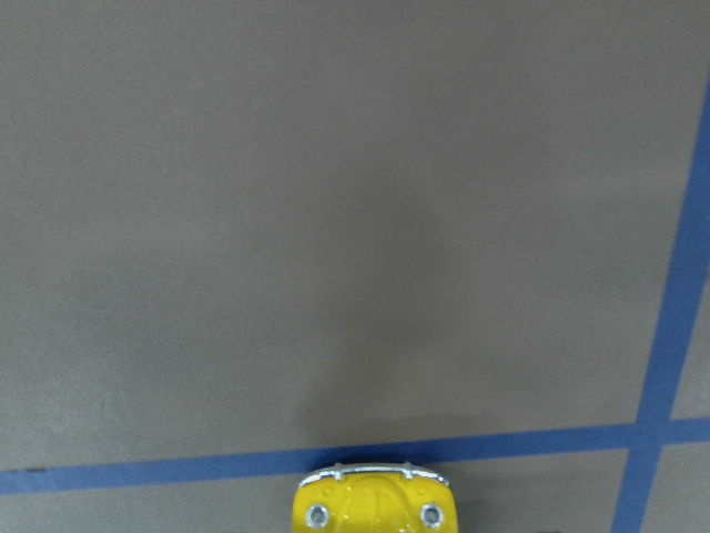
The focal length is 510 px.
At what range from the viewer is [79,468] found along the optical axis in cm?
16.0

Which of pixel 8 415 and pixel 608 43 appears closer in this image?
pixel 608 43

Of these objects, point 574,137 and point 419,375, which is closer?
point 574,137

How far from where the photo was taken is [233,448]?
159mm

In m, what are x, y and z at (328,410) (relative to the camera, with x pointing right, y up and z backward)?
(-0.008, -0.042, -0.153)

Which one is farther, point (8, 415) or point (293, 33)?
point (8, 415)

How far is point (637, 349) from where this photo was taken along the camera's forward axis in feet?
0.480

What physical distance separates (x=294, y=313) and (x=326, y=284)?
0.012 metres

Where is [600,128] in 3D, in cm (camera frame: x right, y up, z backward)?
(5.6, 3.2, -11.7)

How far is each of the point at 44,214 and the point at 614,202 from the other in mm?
137

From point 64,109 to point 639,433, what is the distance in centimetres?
18.2

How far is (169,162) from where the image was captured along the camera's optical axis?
0.118m

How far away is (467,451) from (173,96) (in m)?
0.131

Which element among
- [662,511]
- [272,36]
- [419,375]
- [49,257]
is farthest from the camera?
[662,511]

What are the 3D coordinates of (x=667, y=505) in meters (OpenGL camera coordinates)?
(0.108, -0.082, -0.177)

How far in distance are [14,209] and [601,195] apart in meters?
0.140

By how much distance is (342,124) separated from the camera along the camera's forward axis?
115 millimetres

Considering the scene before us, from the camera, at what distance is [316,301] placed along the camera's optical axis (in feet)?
0.445

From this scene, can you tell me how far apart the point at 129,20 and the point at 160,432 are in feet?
0.368

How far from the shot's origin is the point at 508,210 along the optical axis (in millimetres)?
126

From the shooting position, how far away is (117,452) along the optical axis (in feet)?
0.517

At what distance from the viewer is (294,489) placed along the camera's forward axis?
167 mm

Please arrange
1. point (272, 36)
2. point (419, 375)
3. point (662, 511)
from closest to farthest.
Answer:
point (272, 36)
point (419, 375)
point (662, 511)
